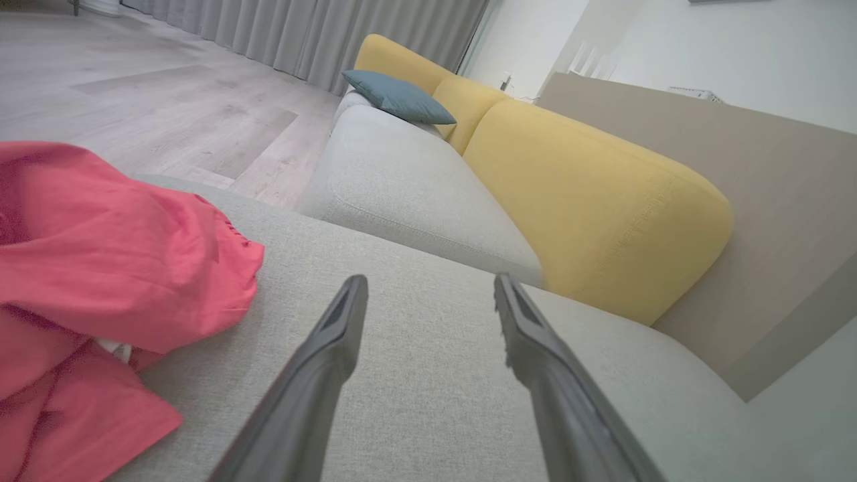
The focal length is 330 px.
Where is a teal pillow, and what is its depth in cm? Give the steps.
Pixel: (394, 94)
Edges: (342, 73), (456, 122)
Size in pixels = sqrt((456 - 342)^2 + (122 - 73)^2) = 124 px
True size ≈ 65.0 cm
Distance from the camera = focal length * true size / size in pixels = 330 * 65.0 / 124 = 173.0 cm
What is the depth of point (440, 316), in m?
0.361
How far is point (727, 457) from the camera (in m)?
0.379
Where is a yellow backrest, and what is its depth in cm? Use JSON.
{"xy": [620, 216], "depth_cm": 70.6}
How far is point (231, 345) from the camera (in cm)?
23.1
